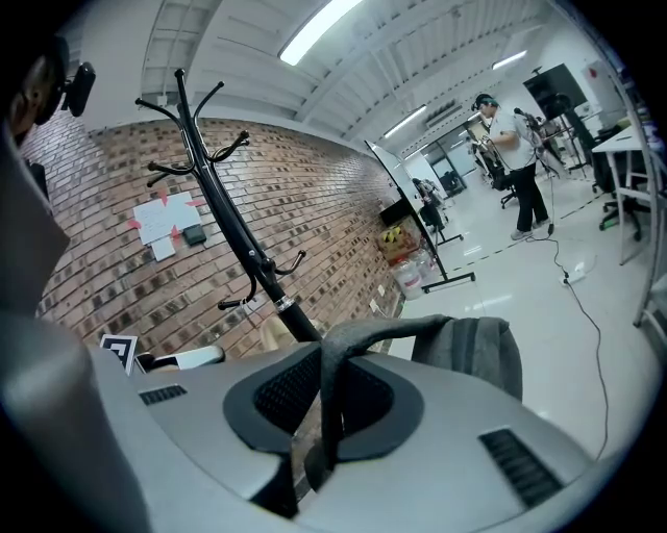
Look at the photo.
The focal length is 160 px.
(1) What's the 3D distance the spot at (329,278) to the spot at (386,303)?
Solution: 69.7 cm.
(2) farther from camera: the spot at (316,224) or the spot at (343,186)?
Solution: The spot at (343,186).
(3) Is the spot at (386,303) further away from the camera than the spot at (329,278)?
Solution: Yes.
(4) Could you estimate how much farther the spot at (440,284) is from the camera than the spot at (363,313)?
Solution: 27.3 cm.
